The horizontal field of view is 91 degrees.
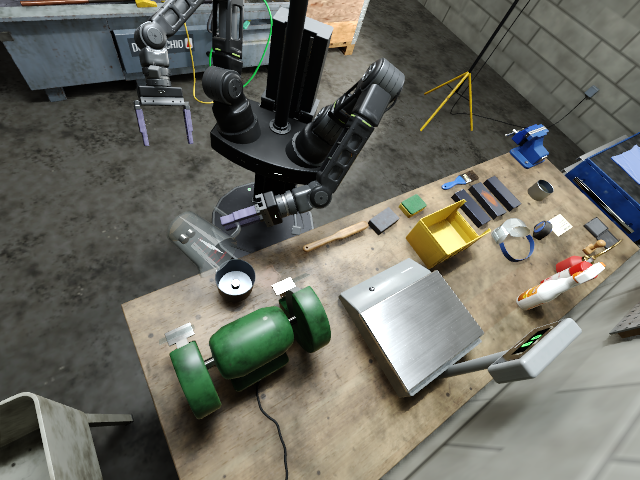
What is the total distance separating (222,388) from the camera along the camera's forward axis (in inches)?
31.70

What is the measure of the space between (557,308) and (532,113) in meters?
3.438

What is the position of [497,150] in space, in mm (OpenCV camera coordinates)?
(1771, -893, 3163)

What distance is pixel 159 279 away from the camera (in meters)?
1.789

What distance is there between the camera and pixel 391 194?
2529mm

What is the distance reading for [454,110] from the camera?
3345 mm

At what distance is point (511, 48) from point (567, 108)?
3.208 feet

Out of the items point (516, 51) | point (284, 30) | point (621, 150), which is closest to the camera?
point (284, 30)

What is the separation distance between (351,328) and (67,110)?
2.534 metres

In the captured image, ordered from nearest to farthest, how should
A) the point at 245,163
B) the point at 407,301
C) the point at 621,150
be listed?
the point at 407,301 < the point at 245,163 < the point at 621,150

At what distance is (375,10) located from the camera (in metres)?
4.088

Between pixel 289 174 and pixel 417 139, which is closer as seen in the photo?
pixel 289 174

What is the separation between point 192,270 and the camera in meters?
1.857

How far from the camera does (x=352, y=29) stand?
316.5 centimetres

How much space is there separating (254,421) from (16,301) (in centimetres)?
157.0

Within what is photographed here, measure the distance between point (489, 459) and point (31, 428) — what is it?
1209 mm

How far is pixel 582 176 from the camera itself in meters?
1.671

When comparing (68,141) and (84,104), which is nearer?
(68,141)

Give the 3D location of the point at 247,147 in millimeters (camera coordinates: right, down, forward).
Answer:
(-274, -350, 1200)

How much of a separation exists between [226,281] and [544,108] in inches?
170.73

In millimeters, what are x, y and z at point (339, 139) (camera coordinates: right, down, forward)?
(53, -272, 859)

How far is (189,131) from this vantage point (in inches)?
37.52

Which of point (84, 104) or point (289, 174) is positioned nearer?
point (289, 174)
